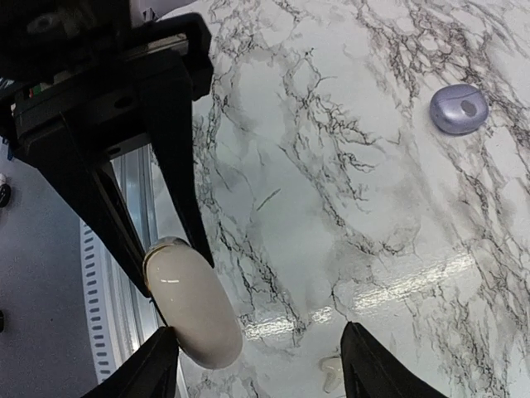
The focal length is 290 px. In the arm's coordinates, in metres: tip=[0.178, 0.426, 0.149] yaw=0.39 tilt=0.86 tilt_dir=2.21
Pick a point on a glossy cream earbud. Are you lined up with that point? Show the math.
Glossy cream earbud: at (186, 289)
Spot straight below the gripper: (305, 318)
Gap right in the picture ≈ -0.022 m
Gap up in the picture ≈ 0.018 m
Picture right, in the arm's axes = (cos(yaw), sin(yaw)) = (cos(0.39), sin(0.39)) = (0.925, 0.380)
Picture up, in the arm's axes = (-sin(yaw), cos(yaw)) = (-0.380, 0.925)
Move = gap right * picture right + gap up * picture up = -0.022 * (0.925, 0.380) + 0.018 * (-0.380, 0.925) = (-0.027, 0.008) m
New position = tip + move = (0.178, 0.426) + (-0.027, 0.008) = (0.151, 0.434) m
Length of the move = sqrt((-0.027)^2 + 0.008^2) = 0.028 m
Lined up (within 0.02 m)? 0.028 >= 0.02, so no
